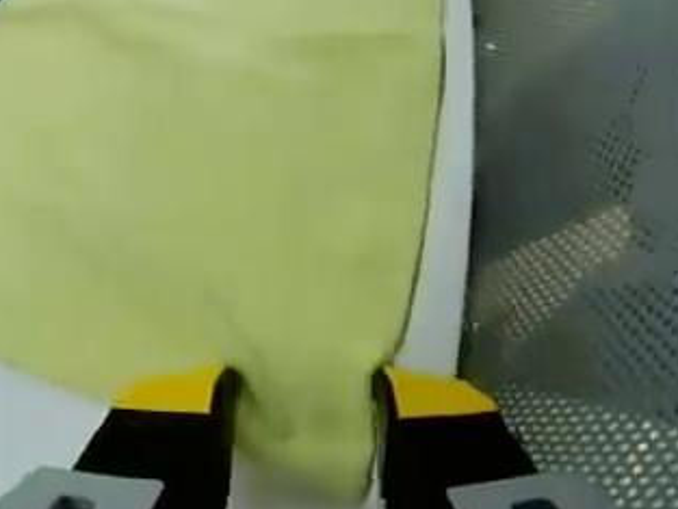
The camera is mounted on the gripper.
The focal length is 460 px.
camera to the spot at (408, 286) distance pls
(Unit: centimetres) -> 14.2 centimetres
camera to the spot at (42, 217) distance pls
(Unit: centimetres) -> 14.3 centimetres
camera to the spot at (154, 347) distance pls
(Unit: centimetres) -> 13.2 centimetres
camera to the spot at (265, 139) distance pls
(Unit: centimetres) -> 15.7 centimetres
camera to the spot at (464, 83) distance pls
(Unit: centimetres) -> 17.0 centimetres
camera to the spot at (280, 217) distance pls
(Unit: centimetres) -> 14.8 centimetres
